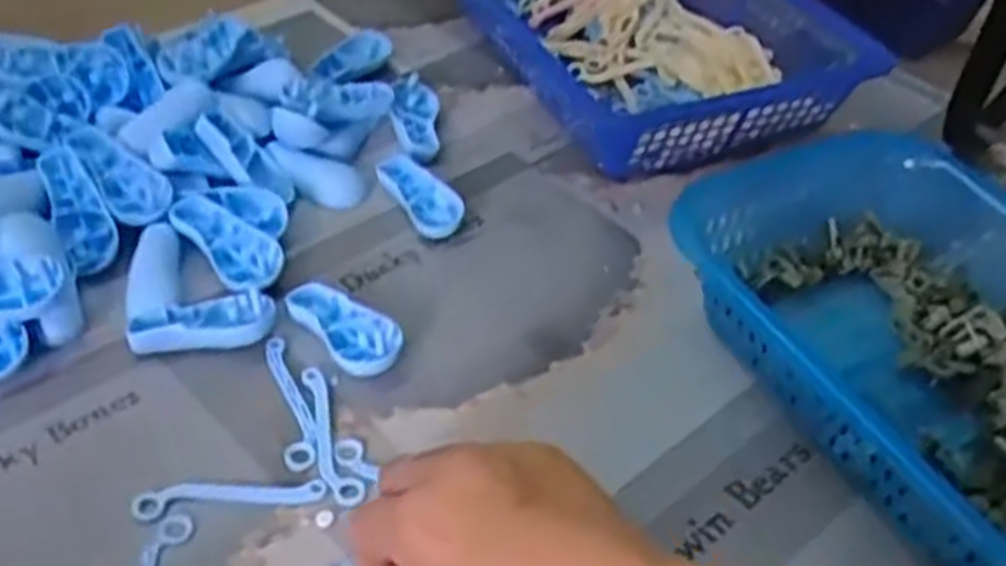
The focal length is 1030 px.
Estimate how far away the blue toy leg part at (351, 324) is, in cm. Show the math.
Opposite edges: (283, 299), (396, 360)
Physical span: about 6.4 cm
Span in pixels = sqrt((396 - 283)^2 + (360 - 299)^2) = 128 px
Depth = focal length * physical span / span in pixels = 1030 * 6.4 / 128 = 51.5 cm
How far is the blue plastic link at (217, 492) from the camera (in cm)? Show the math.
Opposite edges: (131, 507), (326, 484)
Physical span: about 8.4 cm
Span in pixels = sqrt((326 - 131)^2 + (507 - 484)^2) = 196 px
Depth = focal length * physical span / span in pixels = 1030 * 8.4 / 196 = 44.1 cm
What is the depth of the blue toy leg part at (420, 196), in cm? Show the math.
Opposite edges: (393, 156), (453, 233)
Physical span: about 5.7 cm
Span in pixels = sqrt((453 - 393)^2 + (233 - 156)^2) = 98 px
Depth = focal length * physical span / span in pixels = 1030 * 5.7 / 98 = 59.9 cm
